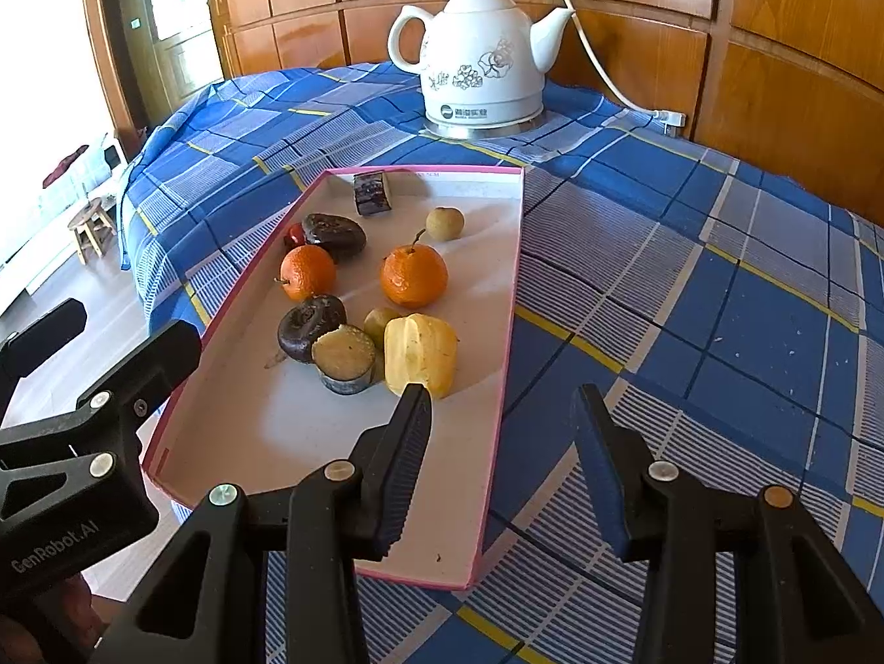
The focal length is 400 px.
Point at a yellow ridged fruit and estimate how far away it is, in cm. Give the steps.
Position in the image: (421, 356)
Endpoints: (383, 352), (456, 357)
Size in pixels = sqrt((456 - 383)**2 + (357 - 352)**2) = 73 px
Real size ~ 3.9 cm
Distance from the camera = focal length * real size / size in pixels = 400 * 3.9 / 73 = 21.4 cm
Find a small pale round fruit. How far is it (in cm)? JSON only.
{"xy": [445, 223], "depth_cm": 29.0}
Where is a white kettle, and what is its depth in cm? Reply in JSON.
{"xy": [483, 58], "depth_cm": 38.0}
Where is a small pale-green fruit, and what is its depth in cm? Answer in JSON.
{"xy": [380, 324], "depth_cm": 21.7}
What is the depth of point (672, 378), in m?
0.221
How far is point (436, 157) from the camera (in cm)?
40.7
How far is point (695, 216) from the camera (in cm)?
33.7
